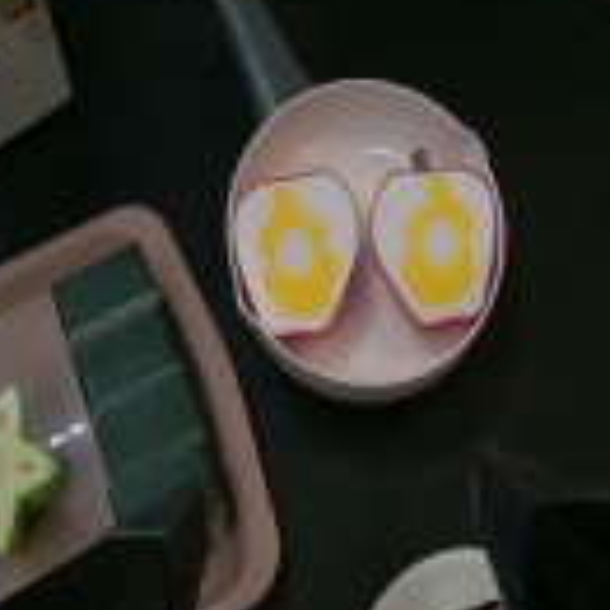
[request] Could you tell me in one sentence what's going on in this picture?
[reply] Two toy apple halves sit in a pale pink pan on a dark surface, beside a pinkish tray holding a row of dark green blocks and a light green piece.
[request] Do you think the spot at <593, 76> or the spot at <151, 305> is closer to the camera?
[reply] the spot at <151, 305>
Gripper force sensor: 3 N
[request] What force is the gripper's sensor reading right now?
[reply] The gripper force sensor reads 3 N.
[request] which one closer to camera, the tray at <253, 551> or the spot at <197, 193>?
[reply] the tray at <253, 551>
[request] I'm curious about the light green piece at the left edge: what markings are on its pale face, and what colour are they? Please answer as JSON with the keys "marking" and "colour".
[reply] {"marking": "small spots", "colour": "reddish"}
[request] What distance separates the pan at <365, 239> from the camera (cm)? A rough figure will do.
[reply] 35 cm
